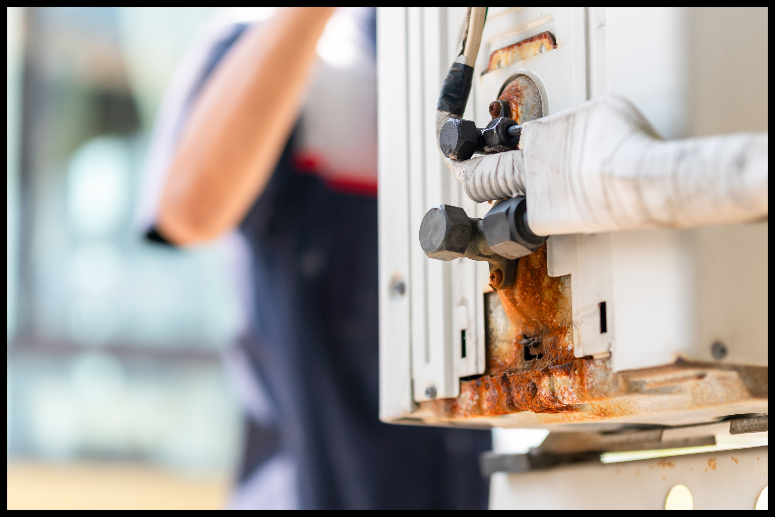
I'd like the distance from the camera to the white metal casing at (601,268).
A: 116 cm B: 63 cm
B
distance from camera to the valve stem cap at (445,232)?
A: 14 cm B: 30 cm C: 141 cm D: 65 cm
D
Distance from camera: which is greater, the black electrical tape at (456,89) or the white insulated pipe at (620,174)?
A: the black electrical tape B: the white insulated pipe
A
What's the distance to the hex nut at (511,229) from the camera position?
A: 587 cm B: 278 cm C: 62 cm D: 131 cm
C
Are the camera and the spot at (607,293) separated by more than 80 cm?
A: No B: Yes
A
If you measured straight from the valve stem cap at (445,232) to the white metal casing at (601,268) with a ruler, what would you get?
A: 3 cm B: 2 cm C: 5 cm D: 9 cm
D
